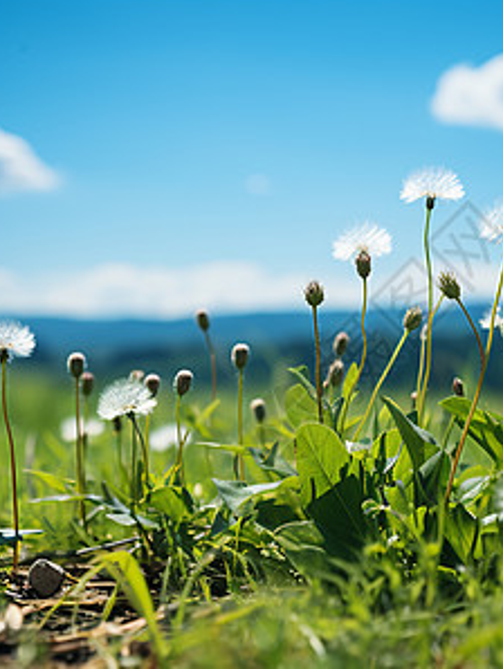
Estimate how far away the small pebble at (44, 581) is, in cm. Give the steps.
Endpoints: (46, 559), (46, 598)
Physical span: about 2.0 cm
Apparent span = 598 - 559 = 39 px
Focal length: about 920 px
Depth = focal length * physical span / apparent span = 920 * 2.0 / 39 = 47.2 cm
